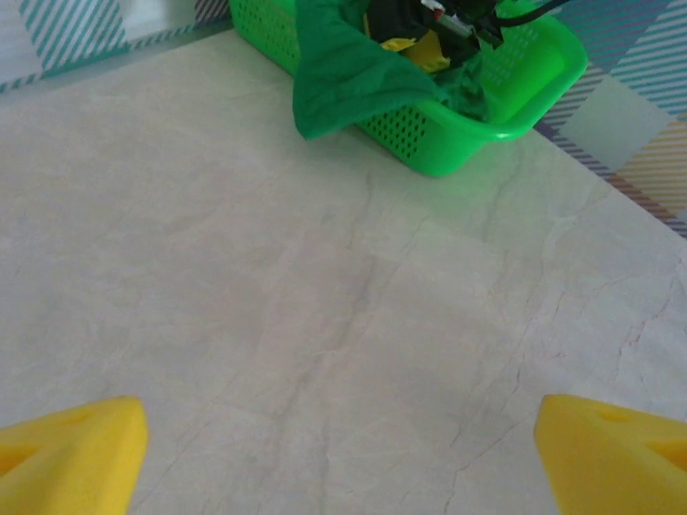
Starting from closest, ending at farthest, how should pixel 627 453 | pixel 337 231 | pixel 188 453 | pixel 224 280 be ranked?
pixel 627 453, pixel 188 453, pixel 224 280, pixel 337 231

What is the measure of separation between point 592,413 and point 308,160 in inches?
13.96

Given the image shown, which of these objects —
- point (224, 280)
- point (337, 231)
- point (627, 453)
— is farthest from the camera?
point (337, 231)

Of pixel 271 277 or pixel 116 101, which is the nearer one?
pixel 271 277

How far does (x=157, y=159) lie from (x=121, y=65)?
14.8cm

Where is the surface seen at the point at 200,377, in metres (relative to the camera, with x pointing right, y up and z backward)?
(-0.090, -0.078, -0.276)

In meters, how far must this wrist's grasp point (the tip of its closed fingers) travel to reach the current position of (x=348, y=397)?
0.21

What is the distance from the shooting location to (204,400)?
270 millimetres

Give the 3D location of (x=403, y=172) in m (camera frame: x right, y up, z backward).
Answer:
(0.066, 0.087, -0.424)

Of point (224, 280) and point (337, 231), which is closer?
point (224, 280)

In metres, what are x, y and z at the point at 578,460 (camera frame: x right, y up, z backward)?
(0.045, -0.038, -0.079)

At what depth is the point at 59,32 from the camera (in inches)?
15.07

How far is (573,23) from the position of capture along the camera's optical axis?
0.48m

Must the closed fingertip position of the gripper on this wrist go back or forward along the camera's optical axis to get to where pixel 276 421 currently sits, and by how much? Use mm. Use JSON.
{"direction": "forward", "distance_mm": 181}

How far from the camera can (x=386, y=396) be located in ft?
0.98

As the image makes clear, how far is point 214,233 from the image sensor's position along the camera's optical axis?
1.101 ft

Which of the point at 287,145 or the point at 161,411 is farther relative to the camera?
the point at 287,145

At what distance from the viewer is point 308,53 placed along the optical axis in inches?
14.14

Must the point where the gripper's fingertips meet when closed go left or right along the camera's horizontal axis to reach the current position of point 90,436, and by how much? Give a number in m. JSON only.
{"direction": "left", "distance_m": 0.045}

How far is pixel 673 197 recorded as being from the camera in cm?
51.2

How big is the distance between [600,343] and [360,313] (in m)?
0.22

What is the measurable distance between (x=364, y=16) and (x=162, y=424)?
36.7cm

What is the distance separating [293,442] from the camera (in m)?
0.27

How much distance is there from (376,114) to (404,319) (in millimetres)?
169

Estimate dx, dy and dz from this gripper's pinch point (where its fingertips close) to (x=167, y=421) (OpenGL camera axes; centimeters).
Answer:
(-10.5, -6.5, -16.6)

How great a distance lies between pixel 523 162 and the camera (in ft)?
1.57

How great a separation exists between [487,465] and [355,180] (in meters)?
0.26
